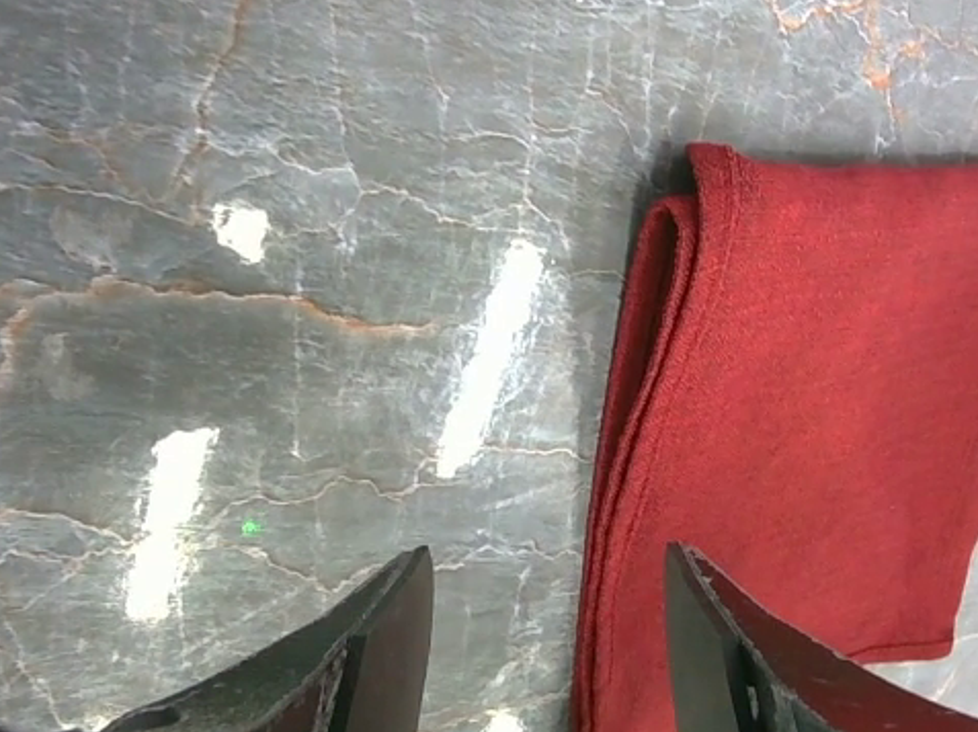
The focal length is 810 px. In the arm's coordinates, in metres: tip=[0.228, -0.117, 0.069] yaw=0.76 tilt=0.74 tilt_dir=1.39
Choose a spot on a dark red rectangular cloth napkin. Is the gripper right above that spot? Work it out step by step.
Dark red rectangular cloth napkin: pixel (833, 335)
Where the gripper would land: (391, 448)
Gap right in the image ≈ 0.146 m
Gap up in the image ≈ 0.005 m
Image right, in the arm's axes = (cos(yaw), sin(yaw)) = (cos(0.76), sin(0.76)) = (0.725, 0.689)
Image up, in the arm's axes = (-sin(yaw), cos(yaw)) = (-0.689, 0.725)
Move = gap right * image right + gap up * image up = 0.146 * (0.725, 0.689) + 0.005 * (-0.689, 0.725) = (0.102, 0.104) m
New position = tip + move = (0.228, -0.117) + (0.102, 0.104) = (0.330, -0.013) m
Distance to move = sqrt(0.102^2 + 0.104^2) = 0.146 m
Lined up (within 0.02 m)? 0.146 >= 0.02, so no
